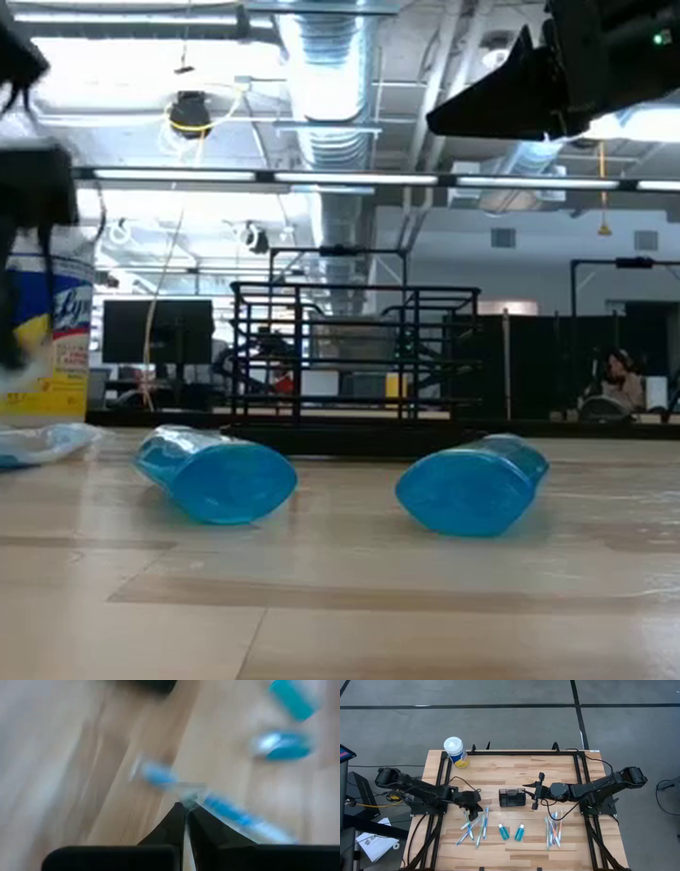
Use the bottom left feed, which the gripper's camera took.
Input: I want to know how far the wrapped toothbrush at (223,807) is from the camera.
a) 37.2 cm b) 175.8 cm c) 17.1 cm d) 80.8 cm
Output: c) 17.1 cm
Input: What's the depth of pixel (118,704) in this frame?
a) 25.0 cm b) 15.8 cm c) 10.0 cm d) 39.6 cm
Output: b) 15.8 cm
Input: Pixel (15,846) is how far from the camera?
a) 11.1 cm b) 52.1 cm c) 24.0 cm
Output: a) 11.1 cm
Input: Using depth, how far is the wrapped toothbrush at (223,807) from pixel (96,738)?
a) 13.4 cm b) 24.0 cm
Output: a) 13.4 cm
